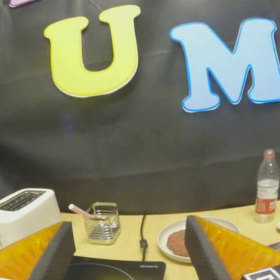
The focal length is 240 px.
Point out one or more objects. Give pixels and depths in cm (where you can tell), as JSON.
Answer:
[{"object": "wire basket", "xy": [101, 221]}, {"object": "toaster", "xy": [17, 213], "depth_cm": 48.7}]

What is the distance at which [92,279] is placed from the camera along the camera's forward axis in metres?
0.384

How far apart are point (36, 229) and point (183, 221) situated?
16.26 inches

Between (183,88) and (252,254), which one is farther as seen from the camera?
(183,88)

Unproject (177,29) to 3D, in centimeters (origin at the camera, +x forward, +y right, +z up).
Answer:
(68.2, 12.9, 40.3)

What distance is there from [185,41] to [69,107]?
17.93 inches

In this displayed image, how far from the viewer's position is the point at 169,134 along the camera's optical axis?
75.0cm

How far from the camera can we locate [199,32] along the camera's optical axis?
2.215 feet

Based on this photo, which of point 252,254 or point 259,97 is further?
point 259,97

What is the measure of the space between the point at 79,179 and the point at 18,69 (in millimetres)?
512

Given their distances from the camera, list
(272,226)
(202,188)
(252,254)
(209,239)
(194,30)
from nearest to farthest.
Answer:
(252,254) < (209,239) < (272,226) < (194,30) < (202,188)

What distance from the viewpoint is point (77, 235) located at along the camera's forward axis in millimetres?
670

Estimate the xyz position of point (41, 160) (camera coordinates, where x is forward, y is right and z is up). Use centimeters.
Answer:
(80.3, -35.4, -8.7)

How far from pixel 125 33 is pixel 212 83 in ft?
1.118

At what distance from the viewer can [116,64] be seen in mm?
722

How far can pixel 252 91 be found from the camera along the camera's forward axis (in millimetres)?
686

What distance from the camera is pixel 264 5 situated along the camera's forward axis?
24.93 inches

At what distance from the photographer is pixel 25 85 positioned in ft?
2.510
